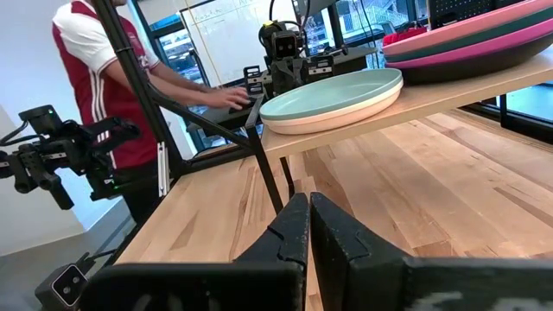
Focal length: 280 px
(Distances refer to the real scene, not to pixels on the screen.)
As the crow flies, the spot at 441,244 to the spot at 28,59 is 3136 millimeters.
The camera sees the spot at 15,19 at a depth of 2209 millimeters.
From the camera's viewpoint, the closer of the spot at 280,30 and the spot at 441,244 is the spot at 441,244.
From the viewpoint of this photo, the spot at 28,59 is 2292 millimeters away.
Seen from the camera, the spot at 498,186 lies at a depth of 360 millimeters.
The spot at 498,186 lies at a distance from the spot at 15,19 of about 3220 millimeters.
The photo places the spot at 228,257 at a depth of 391 millimeters.
